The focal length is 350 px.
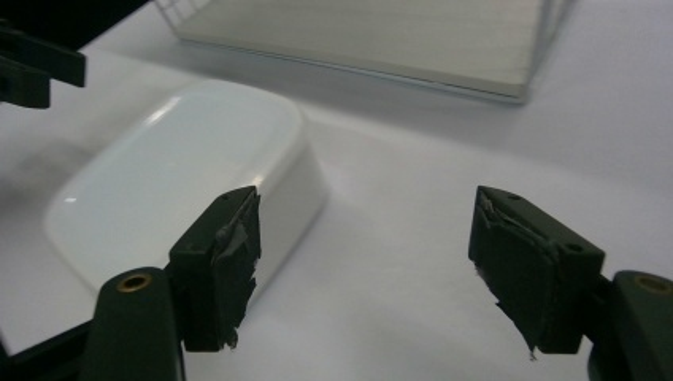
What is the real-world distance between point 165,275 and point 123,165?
0.15m

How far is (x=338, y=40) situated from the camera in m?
0.30

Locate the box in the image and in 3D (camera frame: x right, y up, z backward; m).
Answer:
(183, 167), at (-0.076, 0.011, -0.172)

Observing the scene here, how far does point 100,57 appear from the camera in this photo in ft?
1.45

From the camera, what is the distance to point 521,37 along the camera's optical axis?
9.59 inches

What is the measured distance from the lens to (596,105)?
20.9cm

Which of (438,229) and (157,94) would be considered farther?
(157,94)

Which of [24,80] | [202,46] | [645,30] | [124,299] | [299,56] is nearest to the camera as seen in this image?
[124,299]

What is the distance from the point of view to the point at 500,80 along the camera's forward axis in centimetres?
22.1

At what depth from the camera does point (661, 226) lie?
0.526 feet

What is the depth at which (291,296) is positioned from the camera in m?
0.19

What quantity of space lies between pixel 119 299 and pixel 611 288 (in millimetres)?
90

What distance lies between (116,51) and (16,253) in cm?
29.4

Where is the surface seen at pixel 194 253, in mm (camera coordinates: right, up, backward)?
(-27, -12, -66)

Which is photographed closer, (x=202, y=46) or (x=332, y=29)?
(x=332, y=29)

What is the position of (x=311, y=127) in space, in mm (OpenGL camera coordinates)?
(-18, 47, -263)

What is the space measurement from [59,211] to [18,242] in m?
0.14

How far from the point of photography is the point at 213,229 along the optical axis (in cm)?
7.5
